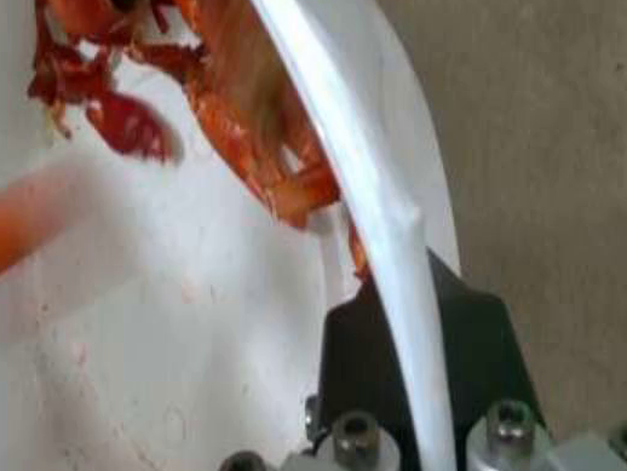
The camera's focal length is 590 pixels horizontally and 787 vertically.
Q: I wonder if the surface at (590,138) is further away from the camera than the surface at (130,28). Reply YES or NO.
A: YES
Q: which of the surface at (484,276) and the surface at (590,82) does the camera see from farther away
A: surface at (484,276)
Q: How long would a straight line from the surface at (590,82) to the surface at (590,138) be? In centimeters, please. Number only.
A: 4.9
Q: At what distance from the camera does the surface at (483,95) appear? In centimeters, please. Number only.
A: 73.1
Q: Guess how far the surface at (573,366) is from the lens. In centimeters, please. Number only.
A: 74.0
